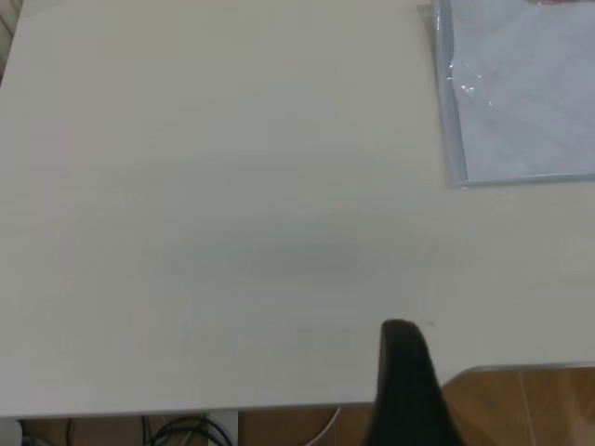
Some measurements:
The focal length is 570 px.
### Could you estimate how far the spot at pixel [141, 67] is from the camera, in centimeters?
About 60.1 cm from the camera.

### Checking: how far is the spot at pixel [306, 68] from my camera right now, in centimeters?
59.3 cm or so.

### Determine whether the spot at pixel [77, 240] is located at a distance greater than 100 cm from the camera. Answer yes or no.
No.

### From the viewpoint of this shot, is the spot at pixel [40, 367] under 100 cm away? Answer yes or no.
Yes.

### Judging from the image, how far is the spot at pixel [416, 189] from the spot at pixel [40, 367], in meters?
I'd say 0.358 m.

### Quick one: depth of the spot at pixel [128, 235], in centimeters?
Looks like 51.8 cm.

